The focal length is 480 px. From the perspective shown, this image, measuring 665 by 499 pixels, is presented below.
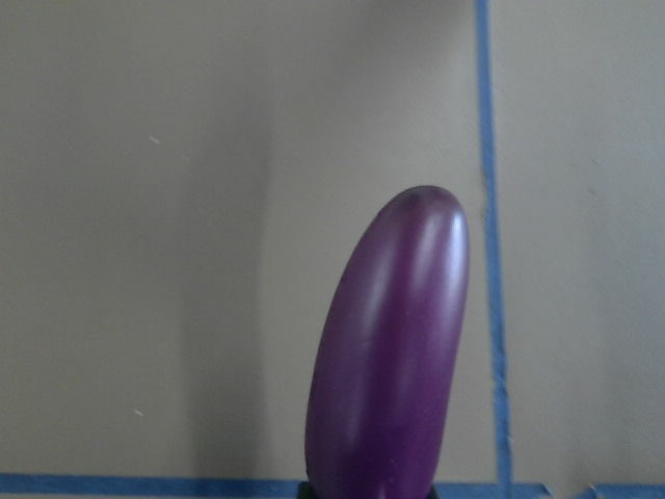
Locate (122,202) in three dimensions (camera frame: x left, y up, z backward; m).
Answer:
(0.125, 0.030, -0.286)

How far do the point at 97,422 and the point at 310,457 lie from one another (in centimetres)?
17.0

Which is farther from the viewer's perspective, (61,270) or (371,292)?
(61,270)

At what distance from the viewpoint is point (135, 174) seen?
29.0cm

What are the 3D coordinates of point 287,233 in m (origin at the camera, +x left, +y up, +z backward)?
(0.028, 0.012, -0.296)

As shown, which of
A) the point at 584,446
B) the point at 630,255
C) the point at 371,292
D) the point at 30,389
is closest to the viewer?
the point at 371,292

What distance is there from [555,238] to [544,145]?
6.5 centimetres

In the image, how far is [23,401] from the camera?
0.854ft

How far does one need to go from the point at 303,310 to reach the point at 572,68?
0.844ft

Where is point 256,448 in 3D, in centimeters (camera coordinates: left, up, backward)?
(4.3, -11.1, -27.2)

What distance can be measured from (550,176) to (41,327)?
32.8 centimetres

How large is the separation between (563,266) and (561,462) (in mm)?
121

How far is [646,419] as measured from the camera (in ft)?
1.00

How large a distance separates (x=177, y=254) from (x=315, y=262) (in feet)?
0.27

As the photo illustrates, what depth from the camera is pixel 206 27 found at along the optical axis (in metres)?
0.31

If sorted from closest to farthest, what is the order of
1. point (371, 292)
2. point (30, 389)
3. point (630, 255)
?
point (371, 292), point (30, 389), point (630, 255)

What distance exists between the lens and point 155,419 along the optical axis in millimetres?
268

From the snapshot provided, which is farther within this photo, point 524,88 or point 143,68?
point 524,88

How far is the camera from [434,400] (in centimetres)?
14.0

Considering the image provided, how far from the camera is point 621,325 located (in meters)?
0.32

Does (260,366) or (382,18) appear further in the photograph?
(382,18)

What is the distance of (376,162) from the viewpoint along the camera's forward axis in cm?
31.2

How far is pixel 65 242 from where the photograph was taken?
278 mm
